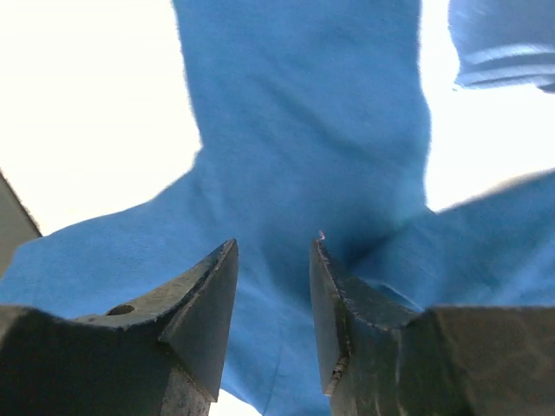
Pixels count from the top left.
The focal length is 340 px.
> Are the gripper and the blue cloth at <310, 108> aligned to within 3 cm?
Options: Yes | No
No
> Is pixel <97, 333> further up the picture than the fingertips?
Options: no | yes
no
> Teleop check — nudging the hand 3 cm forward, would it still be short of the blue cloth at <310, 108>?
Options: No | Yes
Yes
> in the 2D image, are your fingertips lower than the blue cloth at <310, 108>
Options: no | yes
yes
